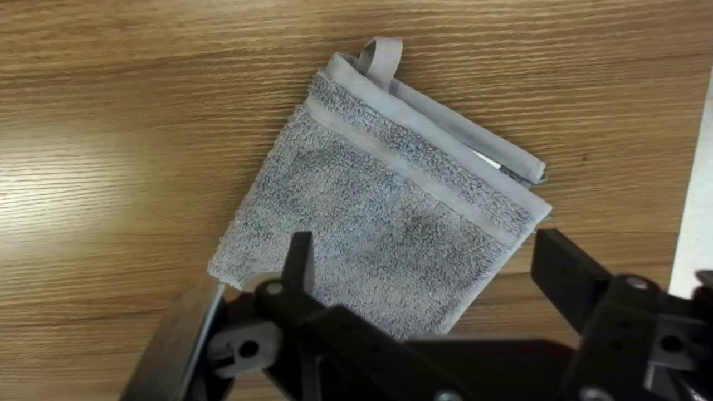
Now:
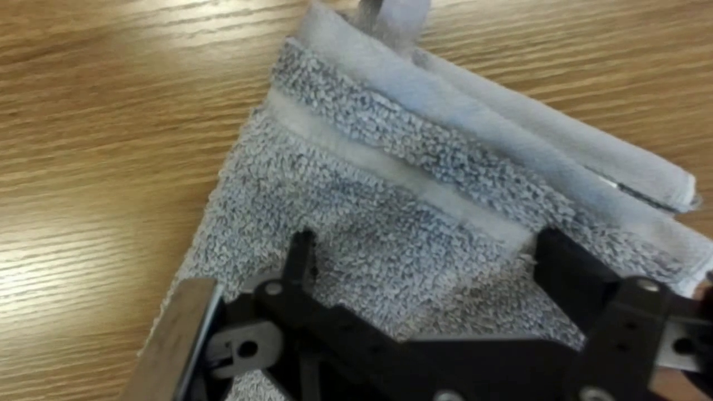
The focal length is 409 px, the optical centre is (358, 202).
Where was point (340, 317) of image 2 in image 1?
on the gripper
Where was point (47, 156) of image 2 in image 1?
[125, 127]
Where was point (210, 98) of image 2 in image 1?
[224, 101]
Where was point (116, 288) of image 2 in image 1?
[163, 208]
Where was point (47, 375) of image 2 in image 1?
[118, 257]
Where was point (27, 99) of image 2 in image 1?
[115, 93]
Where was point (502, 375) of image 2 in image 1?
on the gripper
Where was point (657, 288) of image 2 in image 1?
on the gripper
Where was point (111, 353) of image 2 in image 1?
[158, 247]
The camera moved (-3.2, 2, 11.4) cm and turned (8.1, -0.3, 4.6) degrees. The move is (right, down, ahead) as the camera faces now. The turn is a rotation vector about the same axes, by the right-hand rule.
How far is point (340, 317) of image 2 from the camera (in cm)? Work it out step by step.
Same point in image 1: it moves with the camera, so can't triangulate
Depth: about 9.6 cm
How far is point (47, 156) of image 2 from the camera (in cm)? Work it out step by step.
Same point in image 1: (125, 127)
Lens distortion: small
Corrected for the turn = (125, 127) rotated by (-8.1, 0.3, -4.6) degrees = (128, 204)
Parallax in x = 128 - 47 = 81 px
Pixels from centre = 128 - 358 = -230 px
Depth = (focal length * move right - pixels from centre * move ahead) / parallax = (409 * (-3.2) - (-230) * 11.4) / 81 = (-1308.8 - (-2622)) / 81 = 1313.2 / 81 = 16.2 cm
